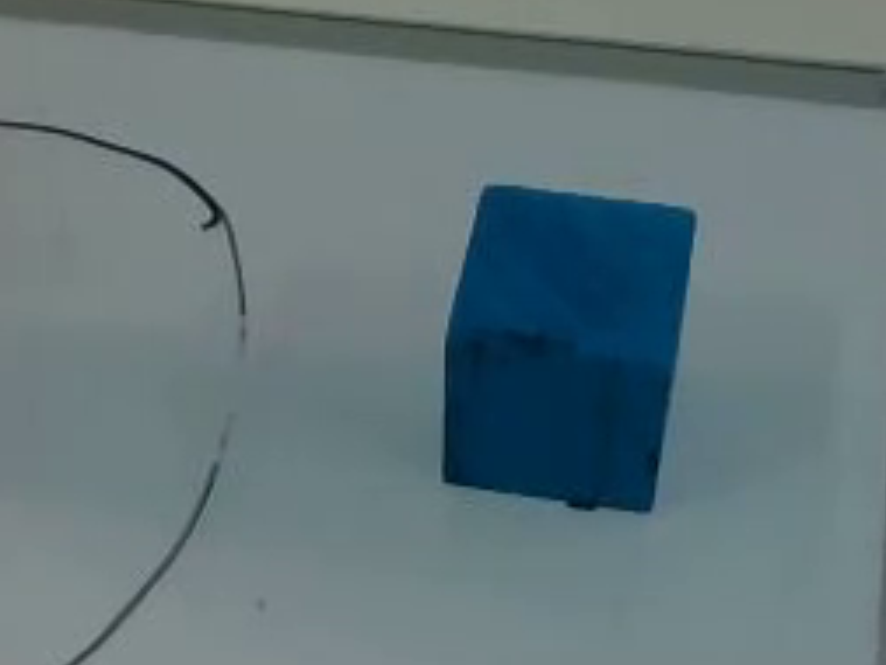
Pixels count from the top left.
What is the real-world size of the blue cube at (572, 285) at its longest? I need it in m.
Looks like 0.068 meters.
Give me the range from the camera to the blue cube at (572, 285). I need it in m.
Somewhere near 0.466 meters.
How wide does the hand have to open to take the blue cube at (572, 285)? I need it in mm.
Close to 48 millimeters.
